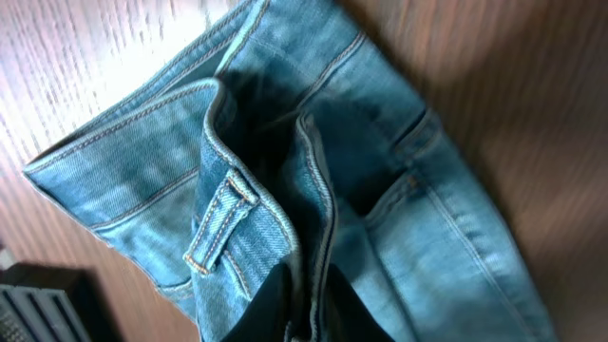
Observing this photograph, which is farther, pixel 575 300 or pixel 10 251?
pixel 10 251

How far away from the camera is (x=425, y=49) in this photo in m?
0.133

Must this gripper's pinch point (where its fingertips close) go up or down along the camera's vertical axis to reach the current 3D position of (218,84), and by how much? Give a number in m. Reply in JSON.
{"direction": "up", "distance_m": 0.072}

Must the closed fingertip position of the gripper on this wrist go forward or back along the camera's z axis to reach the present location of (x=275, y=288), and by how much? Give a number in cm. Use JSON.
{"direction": "back", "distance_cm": 2.0}

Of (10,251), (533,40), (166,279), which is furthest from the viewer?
(10,251)

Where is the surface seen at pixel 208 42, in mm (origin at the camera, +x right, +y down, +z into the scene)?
(-43, -57, 137)

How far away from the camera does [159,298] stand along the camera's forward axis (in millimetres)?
234

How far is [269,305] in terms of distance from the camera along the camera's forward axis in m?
0.066

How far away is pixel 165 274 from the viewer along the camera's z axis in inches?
7.21

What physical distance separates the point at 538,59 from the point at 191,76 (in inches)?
5.99

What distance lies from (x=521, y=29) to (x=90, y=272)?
11.88 inches

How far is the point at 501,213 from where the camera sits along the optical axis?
16.6cm

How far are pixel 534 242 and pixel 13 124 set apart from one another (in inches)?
11.98

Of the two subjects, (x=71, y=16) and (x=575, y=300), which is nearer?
(x=71, y=16)

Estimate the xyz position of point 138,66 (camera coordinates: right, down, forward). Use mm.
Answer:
(-82, -52, 150)

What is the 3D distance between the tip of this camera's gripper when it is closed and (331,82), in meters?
0.085

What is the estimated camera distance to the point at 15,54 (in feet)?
0.509

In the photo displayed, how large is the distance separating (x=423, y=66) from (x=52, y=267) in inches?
11.29

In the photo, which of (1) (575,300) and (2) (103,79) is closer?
(2) (103,79)

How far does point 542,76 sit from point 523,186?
56 millimetres

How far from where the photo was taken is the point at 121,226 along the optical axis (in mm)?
168

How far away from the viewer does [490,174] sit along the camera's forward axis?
0.512 feet

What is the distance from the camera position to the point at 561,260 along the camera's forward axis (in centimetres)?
17.6

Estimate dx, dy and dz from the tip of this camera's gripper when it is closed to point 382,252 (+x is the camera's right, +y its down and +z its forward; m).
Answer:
(0.044, 0.012, 0.081)

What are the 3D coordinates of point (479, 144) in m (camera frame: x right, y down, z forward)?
(0.084, -0.013, 0.149)

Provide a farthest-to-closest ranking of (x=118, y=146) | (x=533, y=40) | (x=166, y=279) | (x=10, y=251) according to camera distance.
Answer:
(x=10, y=251)
(x=166, y=279)
(x=118, y=146)
(x=533, y=40)

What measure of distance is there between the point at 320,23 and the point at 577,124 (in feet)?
0.413
